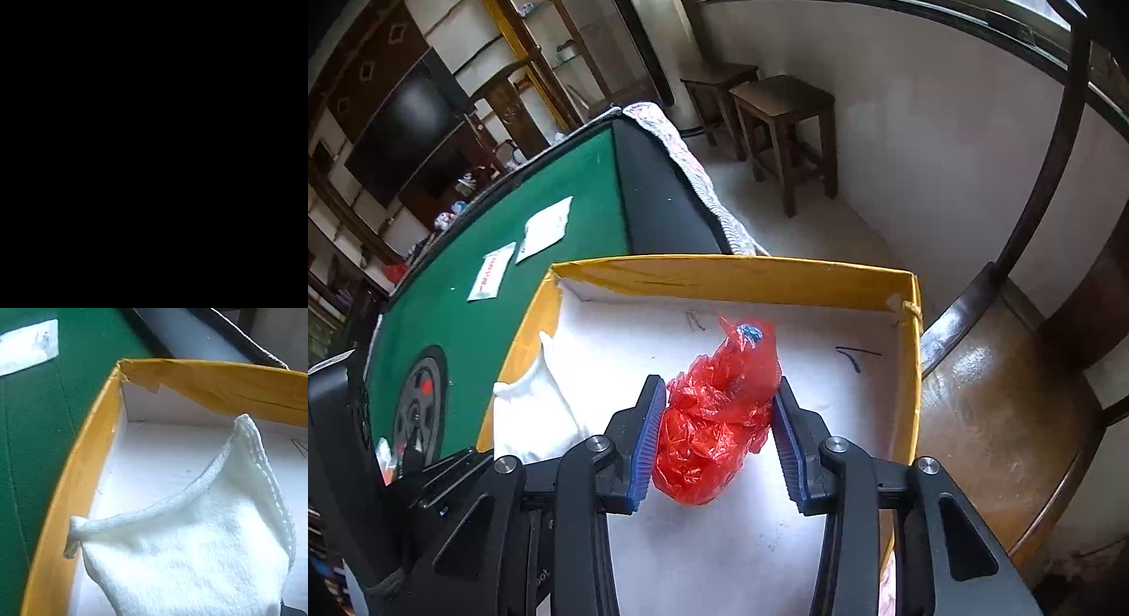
(1) Which is closer to where the photo was taken from, point [192, 491] or point [268, 411]?
Solution: Point [192, 491]
(2) Seen from the camera, which is farther off, point [72, 357] or the white cloth at [197, 566]?
Solution: Point [72, 357]
(3) How far is point [181, 520] from where the picture was taken in m?
Solution: 0.089m
